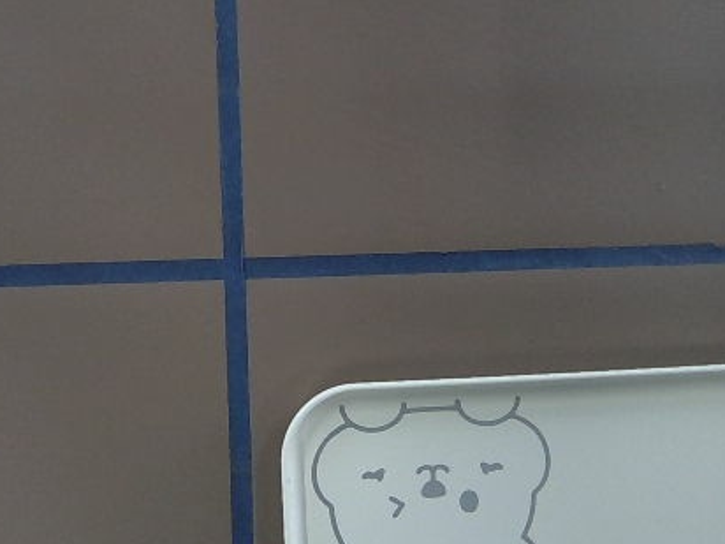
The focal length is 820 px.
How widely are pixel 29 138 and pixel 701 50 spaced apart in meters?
0.321

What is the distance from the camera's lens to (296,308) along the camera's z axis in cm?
37.8

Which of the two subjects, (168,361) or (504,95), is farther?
(504,95)

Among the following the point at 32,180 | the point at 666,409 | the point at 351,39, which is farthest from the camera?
the point at 666,409

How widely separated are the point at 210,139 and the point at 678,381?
0.251 metres

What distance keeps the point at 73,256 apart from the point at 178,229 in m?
0.049

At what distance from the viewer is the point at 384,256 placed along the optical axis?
0.386 meters

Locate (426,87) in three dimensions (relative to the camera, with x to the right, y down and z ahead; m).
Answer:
(0.030, -0.087, 0.390)

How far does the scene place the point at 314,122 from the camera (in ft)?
1.247

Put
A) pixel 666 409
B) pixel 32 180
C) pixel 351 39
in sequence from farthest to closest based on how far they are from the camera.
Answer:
1. pixel 666 409
2. pixel 351 39
3. pixel 32 180

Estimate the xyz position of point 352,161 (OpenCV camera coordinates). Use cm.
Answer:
(-0.5, -5.2, 38.3)

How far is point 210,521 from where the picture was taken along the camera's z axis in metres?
0.370

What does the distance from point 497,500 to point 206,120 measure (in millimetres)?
223

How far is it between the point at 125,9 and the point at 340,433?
217mm

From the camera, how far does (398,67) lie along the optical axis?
0.387 metres

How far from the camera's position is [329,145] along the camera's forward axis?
38.1cm

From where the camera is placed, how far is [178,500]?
36.7 cm

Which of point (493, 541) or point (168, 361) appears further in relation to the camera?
point (493, 541)

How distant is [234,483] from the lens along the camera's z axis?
0.372 metres

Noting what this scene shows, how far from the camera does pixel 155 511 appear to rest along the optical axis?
0.366 meters

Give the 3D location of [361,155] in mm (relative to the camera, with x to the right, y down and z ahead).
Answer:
(-1, -54, 384)

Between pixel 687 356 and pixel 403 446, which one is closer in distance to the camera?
pixel 403 446

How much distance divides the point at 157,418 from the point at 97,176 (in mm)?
113
